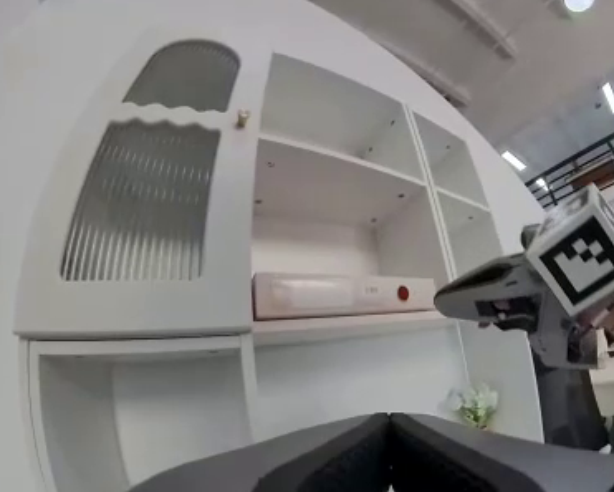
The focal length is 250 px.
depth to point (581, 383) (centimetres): 53.6
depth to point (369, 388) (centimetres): 51.4
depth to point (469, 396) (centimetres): 50.8
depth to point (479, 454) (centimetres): 4.6
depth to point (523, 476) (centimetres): 3.1
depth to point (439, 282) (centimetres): 45.2
